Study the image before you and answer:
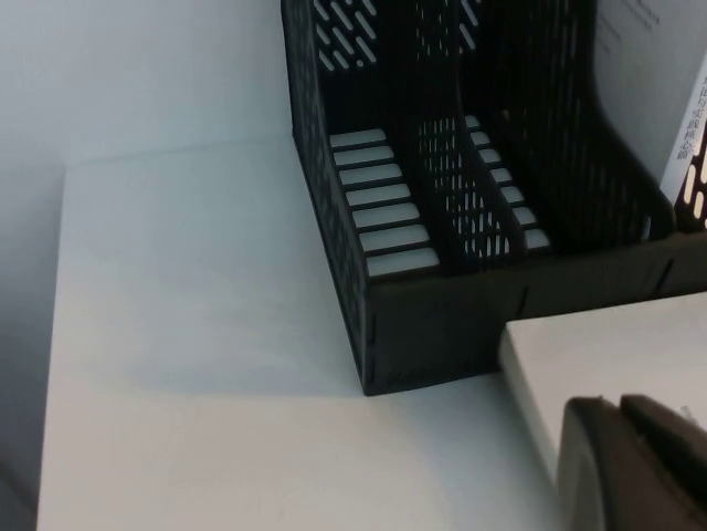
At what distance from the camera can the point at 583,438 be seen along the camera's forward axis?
100 millimetres

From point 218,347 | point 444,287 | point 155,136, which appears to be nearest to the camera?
point 444,287

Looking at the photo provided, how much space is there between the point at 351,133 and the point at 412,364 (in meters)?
0.27

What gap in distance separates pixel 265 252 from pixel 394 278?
9.9 centimetres

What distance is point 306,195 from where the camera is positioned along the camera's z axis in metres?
0.54

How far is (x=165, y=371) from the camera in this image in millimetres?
422

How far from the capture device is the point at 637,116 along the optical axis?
0.41 metres

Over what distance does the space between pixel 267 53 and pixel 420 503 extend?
1.163 ft

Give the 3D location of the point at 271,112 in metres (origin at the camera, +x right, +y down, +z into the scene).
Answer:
(-0.066, -0.137, 0.565)

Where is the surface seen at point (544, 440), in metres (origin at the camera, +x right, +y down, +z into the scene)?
(0.101, 0.087, 0.349)

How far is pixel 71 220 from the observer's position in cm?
52.0

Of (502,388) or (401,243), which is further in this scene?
(401,243)

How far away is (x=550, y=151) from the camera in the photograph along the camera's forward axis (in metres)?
0.51

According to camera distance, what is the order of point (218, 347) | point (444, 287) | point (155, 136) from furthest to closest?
point (155, 136) > point (218, 347) > point (444, 287)

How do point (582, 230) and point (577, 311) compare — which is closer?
point (577, 311)

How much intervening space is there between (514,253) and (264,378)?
0.559ft

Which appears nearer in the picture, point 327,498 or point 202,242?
point 327,498

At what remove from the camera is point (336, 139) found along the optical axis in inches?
22.89

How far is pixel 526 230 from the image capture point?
0.51 metres

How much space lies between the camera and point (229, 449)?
384mm

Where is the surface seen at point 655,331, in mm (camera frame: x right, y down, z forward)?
(173, 32, 380)

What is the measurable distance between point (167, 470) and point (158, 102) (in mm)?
298
